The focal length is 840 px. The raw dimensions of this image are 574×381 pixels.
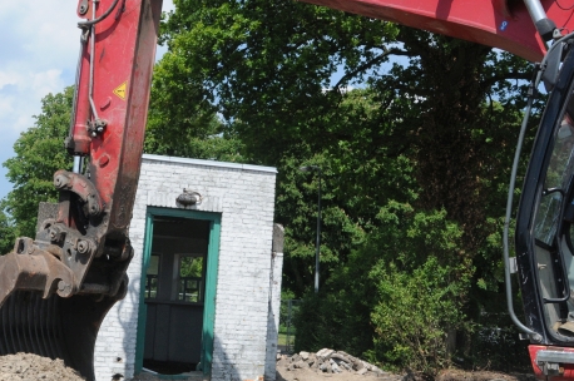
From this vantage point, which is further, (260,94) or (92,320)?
(260,94)

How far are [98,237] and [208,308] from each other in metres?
4.82

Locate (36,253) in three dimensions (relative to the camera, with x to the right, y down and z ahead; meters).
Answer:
(-2.25, 0.57, 7.43)

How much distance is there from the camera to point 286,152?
20.0m

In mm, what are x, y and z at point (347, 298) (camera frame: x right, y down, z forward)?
(1540, 2776, 21769)

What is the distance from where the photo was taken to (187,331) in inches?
585

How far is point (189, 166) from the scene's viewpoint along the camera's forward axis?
39.7ft

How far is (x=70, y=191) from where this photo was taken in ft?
24.5

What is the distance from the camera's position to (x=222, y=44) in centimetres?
1632

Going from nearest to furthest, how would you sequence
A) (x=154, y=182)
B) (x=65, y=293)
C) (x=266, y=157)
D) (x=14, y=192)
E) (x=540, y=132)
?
1. (x=540, y=132)
2. (x=65, y=293)
3. (x=154, y=182)
4. (x=266, y=157)
5. (x=14, y=192)

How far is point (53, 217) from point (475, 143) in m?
10.4

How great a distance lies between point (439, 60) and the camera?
16693 mm

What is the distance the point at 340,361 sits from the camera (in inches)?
700

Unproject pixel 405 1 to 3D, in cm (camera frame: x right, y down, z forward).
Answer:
(85, -136, 619)

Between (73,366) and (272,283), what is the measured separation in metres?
6.19

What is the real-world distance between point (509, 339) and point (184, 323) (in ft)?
22.8

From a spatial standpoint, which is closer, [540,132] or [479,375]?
[540,132]

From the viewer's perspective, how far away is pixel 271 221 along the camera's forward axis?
12.3 m

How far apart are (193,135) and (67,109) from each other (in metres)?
27.4

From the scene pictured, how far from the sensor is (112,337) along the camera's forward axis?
11387mm

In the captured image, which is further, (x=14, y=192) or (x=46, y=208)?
(x=14, y=192)

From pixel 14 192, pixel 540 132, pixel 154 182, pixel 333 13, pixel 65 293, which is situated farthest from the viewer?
pixel 14 192

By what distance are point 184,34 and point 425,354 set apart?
8171 mm
